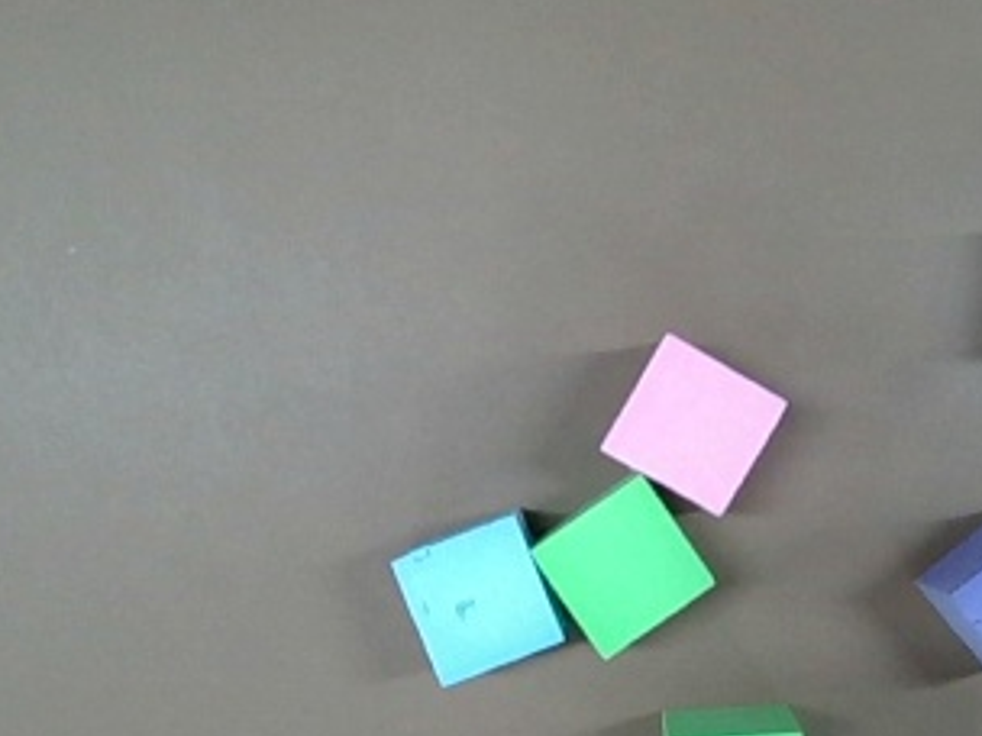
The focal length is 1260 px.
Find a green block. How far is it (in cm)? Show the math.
Pixel: (621, 563)
Edges: (566, 605), (681, 526)
Size in pixels = √((681 − 566)² + (605 − 526)²) = 140 px
True size ≈ 6.2 cm
Distance from the camera = focal length × true size / size in pixels = 1260 × 6.2 / 140 = 55.8 cm
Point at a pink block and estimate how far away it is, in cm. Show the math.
Pixel: (692, 430)
Edges: (633, 390), (753, 459)
Size in pixels = √((753 − 633)² + (459 − 390)²) = 138 px
True size ≈ 6.1 cm
Distance from the camera = focal length × true size / size in pixels = 1260 × 6.1 / 138 = 55.7 cm
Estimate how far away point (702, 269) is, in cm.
61.0
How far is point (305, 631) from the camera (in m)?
0.62
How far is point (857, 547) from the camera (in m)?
0.62
